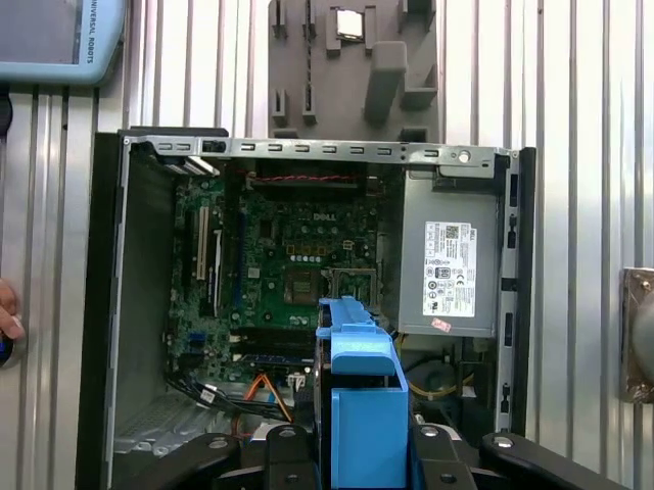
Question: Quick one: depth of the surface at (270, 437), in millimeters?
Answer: 111 mm

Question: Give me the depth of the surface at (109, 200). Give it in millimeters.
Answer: 331 mm

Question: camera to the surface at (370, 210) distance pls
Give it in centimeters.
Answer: 47.8 cm

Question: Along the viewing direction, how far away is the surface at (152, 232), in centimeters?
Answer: 42.1 cm

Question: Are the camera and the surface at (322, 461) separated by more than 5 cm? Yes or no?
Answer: yes

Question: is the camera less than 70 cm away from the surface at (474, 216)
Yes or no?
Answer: yes

